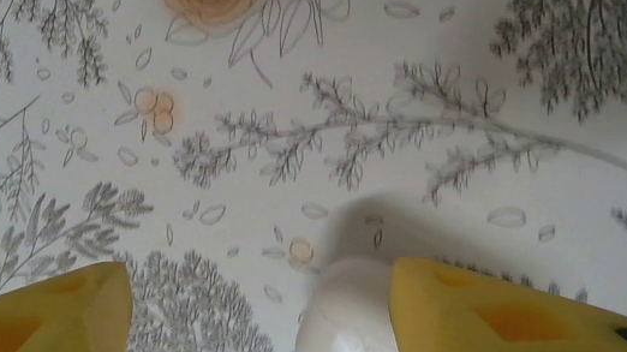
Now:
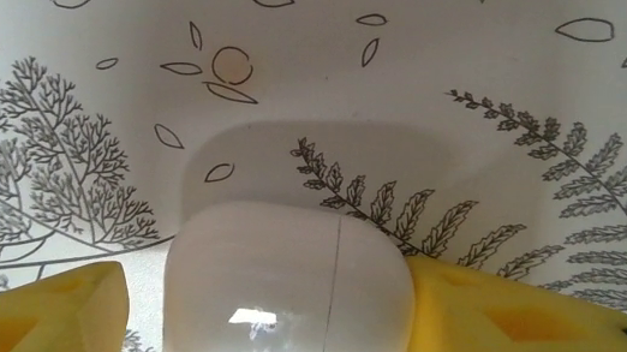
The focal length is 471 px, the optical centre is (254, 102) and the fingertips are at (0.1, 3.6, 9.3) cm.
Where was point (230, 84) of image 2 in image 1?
[301, 262]
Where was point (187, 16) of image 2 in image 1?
[271, 224]
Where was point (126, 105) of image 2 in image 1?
[245, 276]
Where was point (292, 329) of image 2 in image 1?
out of view
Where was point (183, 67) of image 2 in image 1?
[273, 254]
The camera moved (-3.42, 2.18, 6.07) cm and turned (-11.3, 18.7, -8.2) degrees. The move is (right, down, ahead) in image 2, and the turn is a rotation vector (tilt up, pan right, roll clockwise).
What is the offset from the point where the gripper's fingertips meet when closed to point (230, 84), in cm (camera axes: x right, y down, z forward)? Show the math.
Same point in image 1: (301, 262)
Lens distortion: small
Corrected for the turn = (301, 262) rotated by (11.3, -18.7, 8.2) degrees = (130, 160)
Shift in x = 130 - 230 = -100 px
Pixels from centre = 130 - 254 = -124 px
Depth = (focal length · move right - pixels from centre · move ahead) / shift = (471 · (-3.42) - (-124) · 6.07) / (-100) = (-1610.82 - (-752.68)) / (-100) = -858.14 / (-100) = 8.6 cm
Right of the camera = (x - centre x) · depth / focal length = (230 - 254) · 8.6 / 471 = -0.4 cm
Down from the camera = (y - centre y) · depth / focal length = (84 - 102) · 8.6 / 471 = -0.3 cm
Offset = (right, down, depth) - fingertips = (-0.4, -0.3, 8.6) - (0.1, 3.6, 9.3) = (-0.5, -3.9, -0.7) cm
Between the fingers? no
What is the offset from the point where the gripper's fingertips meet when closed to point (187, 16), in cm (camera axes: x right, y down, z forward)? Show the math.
Same point in image 1: (271, 224)
Lens distortion: small
Corrected for the turn = (271, 224) rotated by (11.3, -18.7, 8.2) degrees = (104, 121)
Shift in y = 121 - 16 = 105 px
Pixels from centre = 121 - 102 = 19 px
Depth = (focal length · move down - pixels from centre · move ahead) / shift = (471 · 2.18 - 19 · 6.07) / 105 = (1026.78 - 115.33) / 105 = 911.45 / 105 = 8.7 cm
Right of the camera = (x - centre x) · depth / focal length = (187 - 254) · 8.7 / 471 = -1.2 cm
Down from the camera = (y - centre y) · depth / focal length = (16 - 102) · 8.7 / 471 = -1.6 cm
Offset = (right, down, depth) - fingertips = (-1.2, -1.6, 8.7) - (0.1, 3.6, 9.3) = (-1.3, -5.2, -0.6) cm
Between the fingers? no
